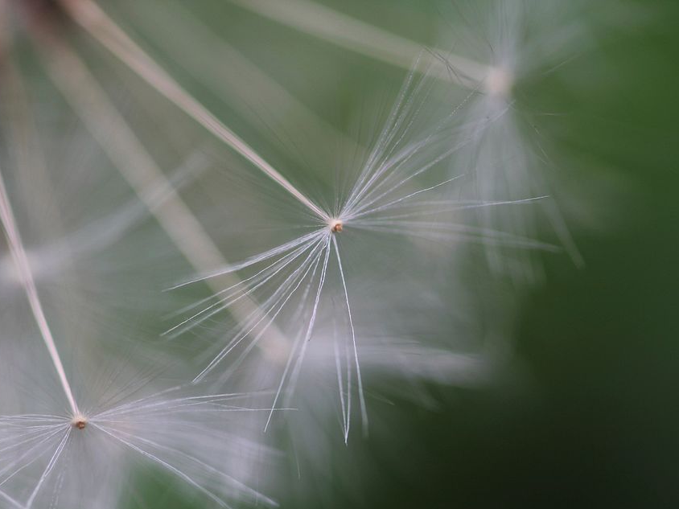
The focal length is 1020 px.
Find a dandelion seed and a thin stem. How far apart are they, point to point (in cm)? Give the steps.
Dandelion seed: pixel (322, 248), depth ~ 2.8 cm
Thin stem: pixel (10, 226), depth ~ 2.9 cm
Difference across the image ~ 0.9 cm
Depth difference = 2.9 - 2.8 = 0.1 cm
Total distance = sqrt(difference across the image**2 + depth difference**2) = sqrt(0.9**2 + 0.1**2) = 0.9 cm
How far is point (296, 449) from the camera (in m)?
0.033
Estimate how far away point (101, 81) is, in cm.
3.1
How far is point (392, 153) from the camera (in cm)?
2.9
